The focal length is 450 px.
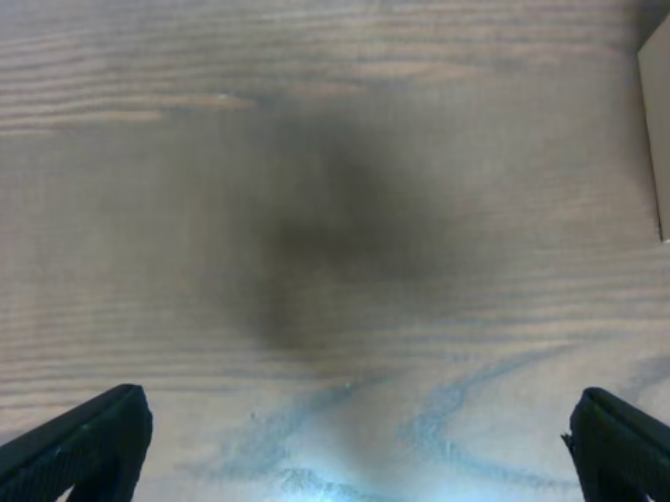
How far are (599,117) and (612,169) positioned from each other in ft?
0.120

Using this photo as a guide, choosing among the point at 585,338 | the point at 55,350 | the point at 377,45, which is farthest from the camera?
the point at 377,45

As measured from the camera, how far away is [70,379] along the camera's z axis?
26.9 centimetres

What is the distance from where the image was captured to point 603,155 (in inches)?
10.94

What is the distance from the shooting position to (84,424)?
8.0cm

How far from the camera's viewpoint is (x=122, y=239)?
288 millimetres

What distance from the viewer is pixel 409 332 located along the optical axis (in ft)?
0.854

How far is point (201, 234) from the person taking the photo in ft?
0.935

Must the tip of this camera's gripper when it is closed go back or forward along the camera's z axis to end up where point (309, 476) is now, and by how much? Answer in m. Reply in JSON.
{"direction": "forward", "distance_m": 0.150}

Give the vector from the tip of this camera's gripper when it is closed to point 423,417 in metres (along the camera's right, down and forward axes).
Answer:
(0.046, 0.058, 0.153)

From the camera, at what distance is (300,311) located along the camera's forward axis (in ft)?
0.881

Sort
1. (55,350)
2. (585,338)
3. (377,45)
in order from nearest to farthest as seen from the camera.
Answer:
1. (585,338)
2. (55,350)
3. (377,45)

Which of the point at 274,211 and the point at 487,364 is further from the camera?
the point at 274,211

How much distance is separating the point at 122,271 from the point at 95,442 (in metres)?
0.220

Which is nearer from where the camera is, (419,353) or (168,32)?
(419,353)

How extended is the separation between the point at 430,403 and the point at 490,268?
0.282 feet

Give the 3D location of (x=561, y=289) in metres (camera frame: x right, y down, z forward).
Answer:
(0.133, 0.022, 0.259)

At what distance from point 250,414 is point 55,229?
0.172m

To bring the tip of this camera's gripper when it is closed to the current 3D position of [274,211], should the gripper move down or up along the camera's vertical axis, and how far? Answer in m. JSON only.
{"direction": "up", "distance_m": 0.059}

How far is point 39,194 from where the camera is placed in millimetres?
301

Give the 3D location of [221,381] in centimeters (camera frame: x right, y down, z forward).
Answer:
(-6.5, 7.5, 26.2)

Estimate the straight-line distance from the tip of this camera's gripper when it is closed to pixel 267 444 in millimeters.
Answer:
177

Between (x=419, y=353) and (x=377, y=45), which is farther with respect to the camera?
(x=377, y=45)

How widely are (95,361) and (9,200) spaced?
125 mm

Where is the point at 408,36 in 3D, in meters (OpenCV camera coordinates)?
(0.051, -0.148, 0.310)

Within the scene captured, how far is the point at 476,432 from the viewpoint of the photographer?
0.244 metres

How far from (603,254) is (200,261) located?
243mm
